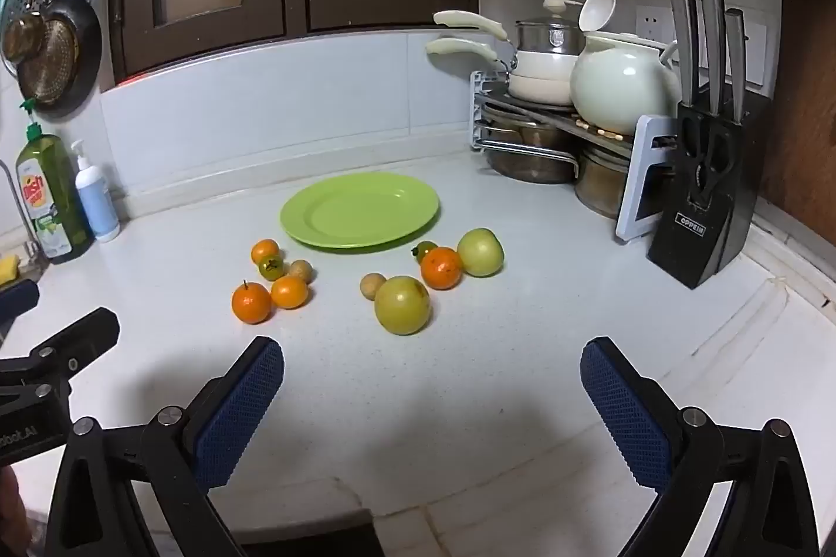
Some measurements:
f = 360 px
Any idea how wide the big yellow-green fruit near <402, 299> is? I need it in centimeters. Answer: About 5 centimeters across.
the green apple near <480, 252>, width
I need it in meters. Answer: I'd estimate 0.04 meters.
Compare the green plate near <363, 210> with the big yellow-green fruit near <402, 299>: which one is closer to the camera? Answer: the big yellow-green fruit
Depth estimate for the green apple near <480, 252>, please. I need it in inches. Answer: Roughly 14 inches from the viewpoint.
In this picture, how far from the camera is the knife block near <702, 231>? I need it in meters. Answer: About 0.32 meters from the camera.
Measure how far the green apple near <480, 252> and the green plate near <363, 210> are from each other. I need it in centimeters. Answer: That's roughly 21 centimeters.
